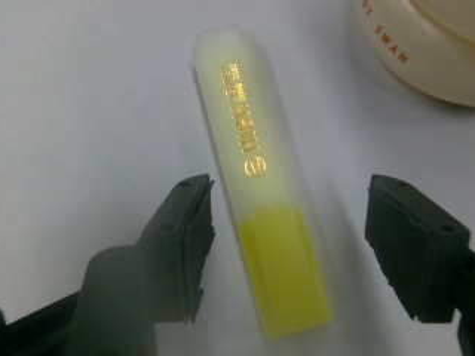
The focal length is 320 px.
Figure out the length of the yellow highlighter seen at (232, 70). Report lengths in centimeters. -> Approx. 11.9 cm.
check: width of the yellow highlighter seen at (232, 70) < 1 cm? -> No.
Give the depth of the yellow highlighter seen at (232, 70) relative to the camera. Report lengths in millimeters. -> Approx. 125 mm.
